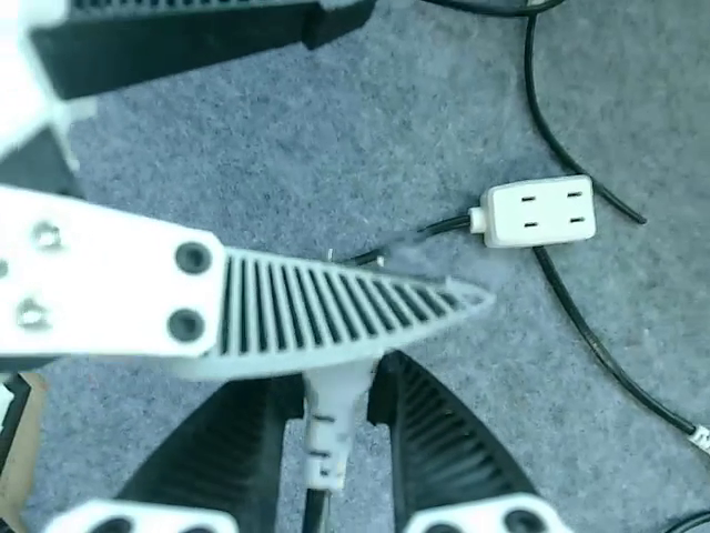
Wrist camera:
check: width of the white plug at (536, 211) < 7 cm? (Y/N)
Y

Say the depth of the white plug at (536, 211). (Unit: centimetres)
25.3

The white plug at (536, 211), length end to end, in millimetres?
62

